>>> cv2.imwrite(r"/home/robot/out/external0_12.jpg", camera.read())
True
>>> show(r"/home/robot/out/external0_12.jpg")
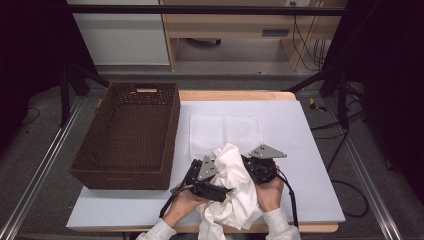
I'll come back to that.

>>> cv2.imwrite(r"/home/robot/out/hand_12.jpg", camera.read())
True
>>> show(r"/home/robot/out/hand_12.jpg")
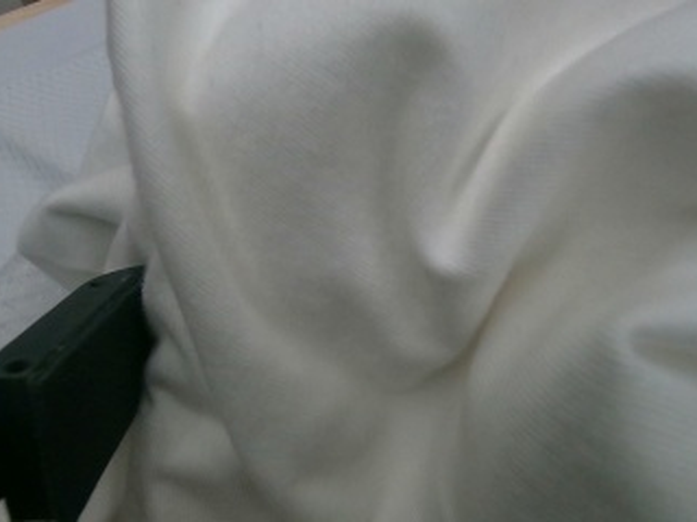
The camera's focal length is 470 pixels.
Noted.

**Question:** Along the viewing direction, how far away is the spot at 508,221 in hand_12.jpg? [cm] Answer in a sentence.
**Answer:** The depth is 6.9cm.

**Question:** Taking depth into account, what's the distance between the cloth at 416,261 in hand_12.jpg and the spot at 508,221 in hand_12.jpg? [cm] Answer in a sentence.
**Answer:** The distance is about 1.4cm.

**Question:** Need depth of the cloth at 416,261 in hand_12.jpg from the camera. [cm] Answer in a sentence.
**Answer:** That's 7.1cm.

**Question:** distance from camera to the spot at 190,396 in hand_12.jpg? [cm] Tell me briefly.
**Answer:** Approximately 7.9cm.

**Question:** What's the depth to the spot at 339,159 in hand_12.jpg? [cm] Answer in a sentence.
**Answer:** It's about 6.9cm away.

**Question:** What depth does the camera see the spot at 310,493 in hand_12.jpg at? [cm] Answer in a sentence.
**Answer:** The depth is 7.3cm.

